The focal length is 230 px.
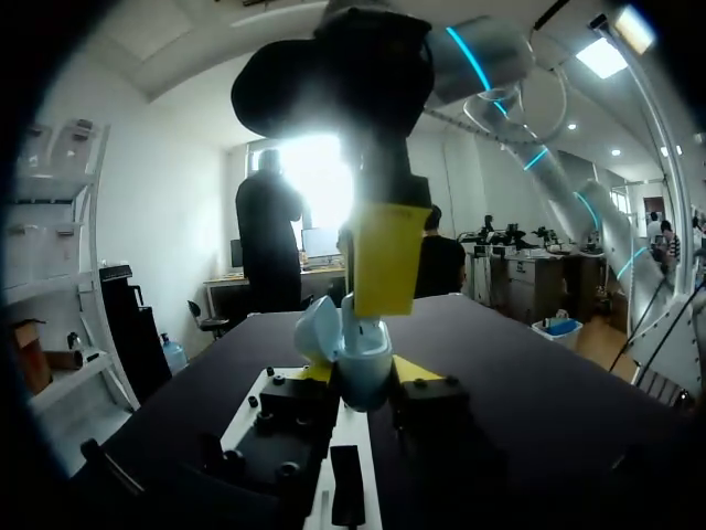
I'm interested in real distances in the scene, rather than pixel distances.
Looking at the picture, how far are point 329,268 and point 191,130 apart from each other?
2.282m

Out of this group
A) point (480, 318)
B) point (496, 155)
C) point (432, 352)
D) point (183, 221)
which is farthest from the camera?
point (496, 155)

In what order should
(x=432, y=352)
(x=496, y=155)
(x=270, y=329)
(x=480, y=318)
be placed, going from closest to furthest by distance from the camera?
(x=432, y=352) < (x=480, y=318) < (x=270, y=329) < (x=496, y=155)

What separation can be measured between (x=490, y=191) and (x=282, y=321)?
9.939 ft

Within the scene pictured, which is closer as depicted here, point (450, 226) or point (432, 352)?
point (432, 352)

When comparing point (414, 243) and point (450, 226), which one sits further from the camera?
point (450, 226)

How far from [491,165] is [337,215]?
220.6cm

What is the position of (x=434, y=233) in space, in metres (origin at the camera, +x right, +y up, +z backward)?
(0.490, 0.255, -1.548)

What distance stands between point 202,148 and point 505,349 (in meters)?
3.141

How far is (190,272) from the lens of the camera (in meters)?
1.901

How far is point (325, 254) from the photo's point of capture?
2.434 m

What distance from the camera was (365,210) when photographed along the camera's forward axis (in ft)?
0.226

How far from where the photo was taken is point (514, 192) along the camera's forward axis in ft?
8.540

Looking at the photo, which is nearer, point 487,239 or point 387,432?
point 387,432

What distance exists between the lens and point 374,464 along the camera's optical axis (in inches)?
5.93

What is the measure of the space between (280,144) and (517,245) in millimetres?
3034

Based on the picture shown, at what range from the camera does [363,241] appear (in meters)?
0.072

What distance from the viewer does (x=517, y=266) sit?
5.117ft

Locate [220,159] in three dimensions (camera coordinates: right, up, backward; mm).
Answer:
(-1890, 1461, -2385)

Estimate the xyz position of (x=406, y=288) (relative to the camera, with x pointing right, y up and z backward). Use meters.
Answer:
(0.015, -0.006, -0.078)

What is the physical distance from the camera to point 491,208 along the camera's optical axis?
105.02 inches

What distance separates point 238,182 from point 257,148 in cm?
53.6

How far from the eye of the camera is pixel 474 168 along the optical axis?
8.706 feet
